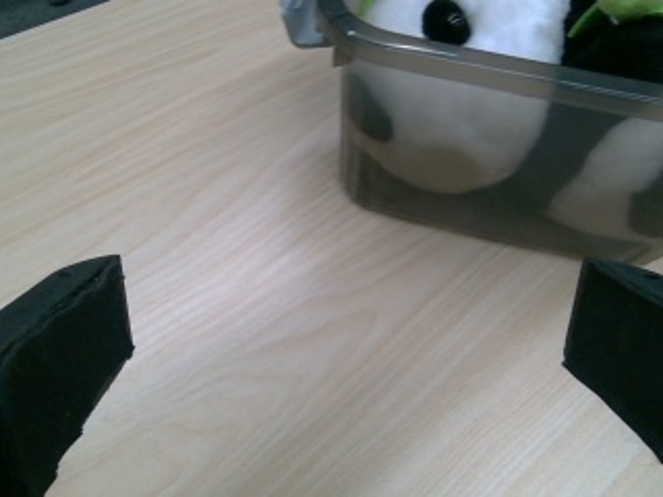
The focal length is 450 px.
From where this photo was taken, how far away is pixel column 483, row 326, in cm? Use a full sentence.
Looking through the camera, pixel column 483, row 326 is about 25.3 cm away.
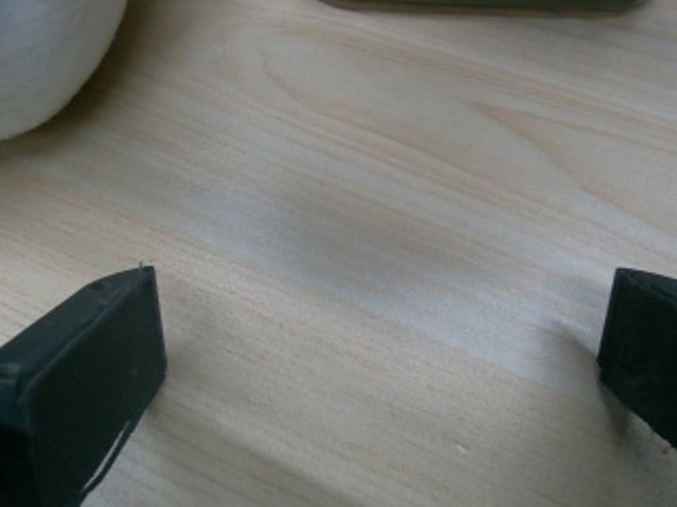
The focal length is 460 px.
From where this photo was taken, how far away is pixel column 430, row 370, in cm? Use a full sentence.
Looking through the camera, pixel column 430, row 370 is about 9.8 cm away.
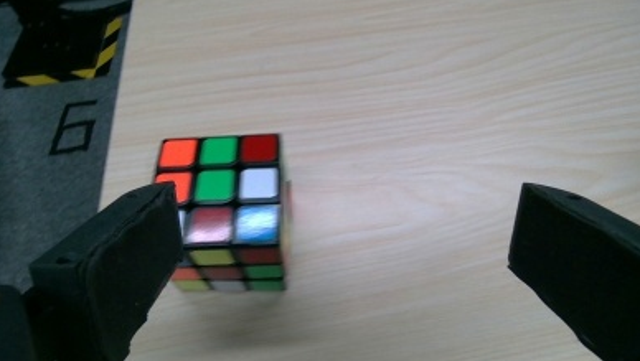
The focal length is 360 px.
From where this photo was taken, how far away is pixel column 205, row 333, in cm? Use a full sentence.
Looking through the camera, pixel column 205, row 333 is about 17.3 cm away.
